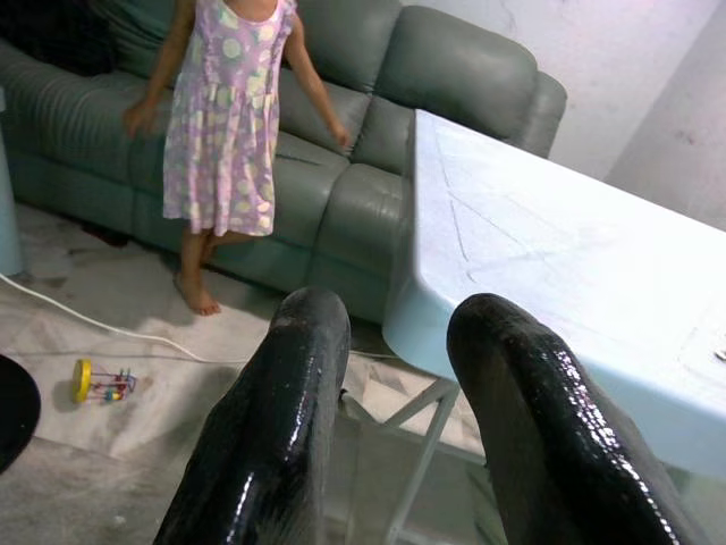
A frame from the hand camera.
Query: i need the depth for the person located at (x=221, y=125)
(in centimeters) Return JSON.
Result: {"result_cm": 99.7}
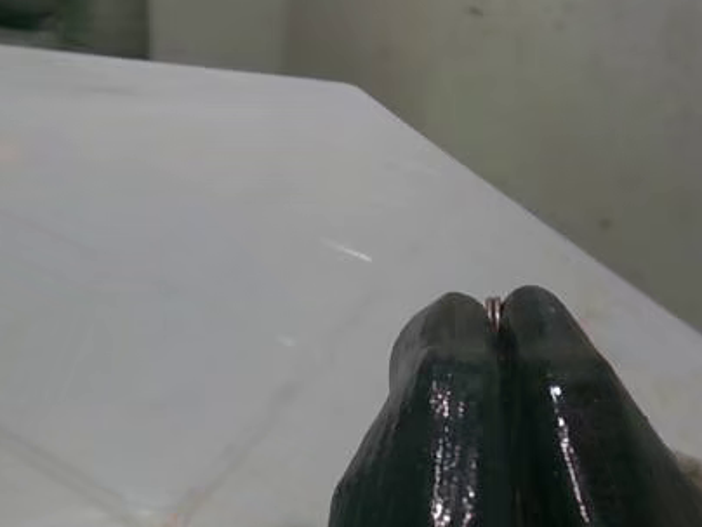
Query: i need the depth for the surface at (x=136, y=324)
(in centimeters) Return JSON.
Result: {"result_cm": 31.7}
